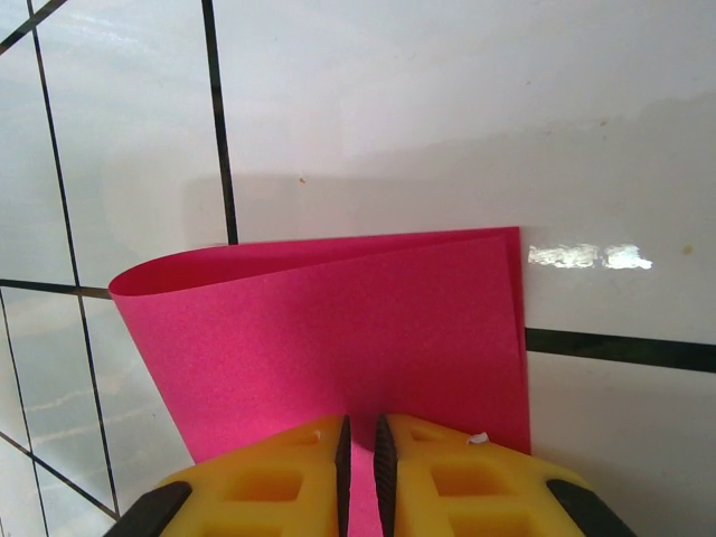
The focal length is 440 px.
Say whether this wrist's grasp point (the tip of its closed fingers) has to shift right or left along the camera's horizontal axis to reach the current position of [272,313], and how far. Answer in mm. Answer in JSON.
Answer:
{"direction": "left", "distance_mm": 20}

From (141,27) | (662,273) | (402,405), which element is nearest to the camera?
(662,273)

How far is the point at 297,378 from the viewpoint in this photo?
0.319 ft

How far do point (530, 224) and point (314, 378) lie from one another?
0.054 metres

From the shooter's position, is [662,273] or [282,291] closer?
[662,273]

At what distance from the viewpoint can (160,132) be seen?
0.124 metres

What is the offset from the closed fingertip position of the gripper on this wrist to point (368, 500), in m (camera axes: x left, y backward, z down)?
(0.000, -0.004, 0.016)

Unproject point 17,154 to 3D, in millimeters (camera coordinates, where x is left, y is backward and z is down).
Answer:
(147, -189, -51)

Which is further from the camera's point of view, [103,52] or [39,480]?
[39,480]

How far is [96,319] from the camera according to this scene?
16.8cm

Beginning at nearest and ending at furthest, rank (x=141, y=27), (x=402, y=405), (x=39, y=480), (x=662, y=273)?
(x=662, y=273), (x=402, y=405), (x=141, y=27), (x=39, y=480)

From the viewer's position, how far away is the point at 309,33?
88 millimetres

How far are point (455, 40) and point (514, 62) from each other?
1.1 cm

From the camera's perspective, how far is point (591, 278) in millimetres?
66

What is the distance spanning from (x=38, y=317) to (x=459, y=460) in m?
0.215

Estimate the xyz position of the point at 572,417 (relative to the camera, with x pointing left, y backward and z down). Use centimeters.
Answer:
(-3.5, -7.1, 2.3)

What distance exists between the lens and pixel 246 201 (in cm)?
10.7

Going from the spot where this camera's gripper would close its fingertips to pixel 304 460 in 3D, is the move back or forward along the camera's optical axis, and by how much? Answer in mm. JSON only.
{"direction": "back", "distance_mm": 23}

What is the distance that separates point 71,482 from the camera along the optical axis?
218 millimetres

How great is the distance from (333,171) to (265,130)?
22 mm

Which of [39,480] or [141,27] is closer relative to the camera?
[141,27]

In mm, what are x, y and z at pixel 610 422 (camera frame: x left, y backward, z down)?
(-39, -67, 23)

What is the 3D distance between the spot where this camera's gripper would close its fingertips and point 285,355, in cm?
2.5

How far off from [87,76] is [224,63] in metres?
0.070

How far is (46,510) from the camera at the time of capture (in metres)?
0.249

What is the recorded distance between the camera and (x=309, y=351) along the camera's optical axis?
0.093 m

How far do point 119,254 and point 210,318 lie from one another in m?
0.068
